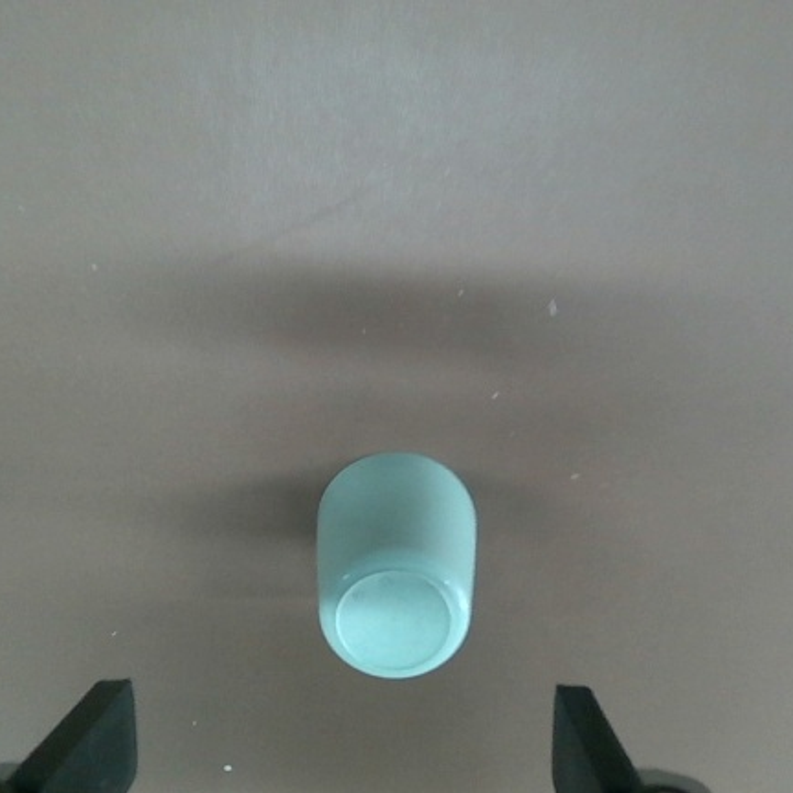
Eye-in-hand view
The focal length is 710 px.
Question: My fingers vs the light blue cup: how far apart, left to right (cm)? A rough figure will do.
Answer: 1 centimeter right

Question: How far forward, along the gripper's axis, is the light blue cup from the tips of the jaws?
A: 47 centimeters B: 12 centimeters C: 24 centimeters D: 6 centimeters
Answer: B

